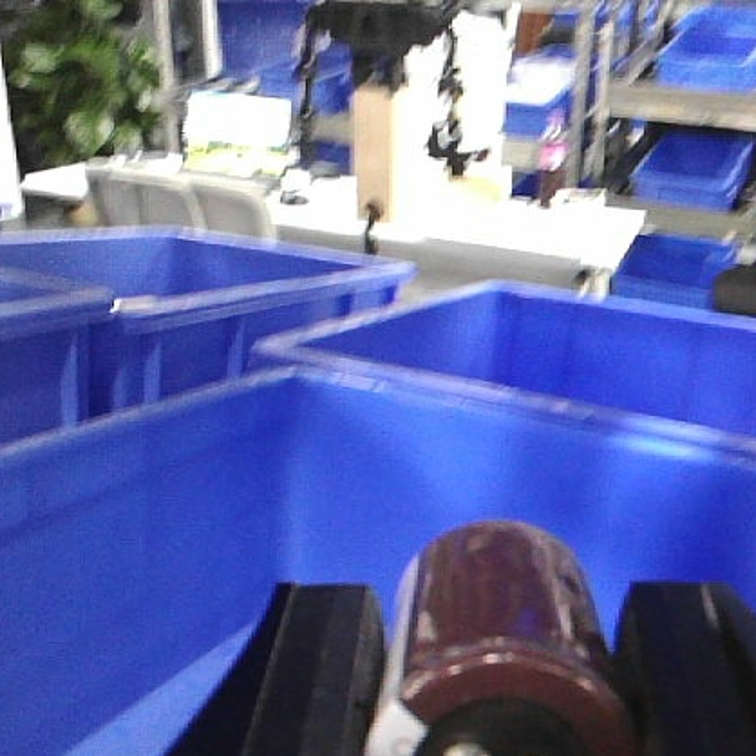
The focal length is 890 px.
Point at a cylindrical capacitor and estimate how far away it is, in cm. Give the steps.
Position in the image: (500, 749)
Opposite edges: (380, 694), (617, 694)
Size in the image = 617 - 380 = 237 px
Physical size ~ 2.5 cm
Depth = focal length * physical size / size in the image = 890 * 2.5 / 237 = 9.4 cm
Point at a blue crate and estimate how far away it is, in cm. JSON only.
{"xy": [720, 380], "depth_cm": 93.4}
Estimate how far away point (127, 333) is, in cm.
62.8
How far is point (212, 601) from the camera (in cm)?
51.3
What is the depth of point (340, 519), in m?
0.574
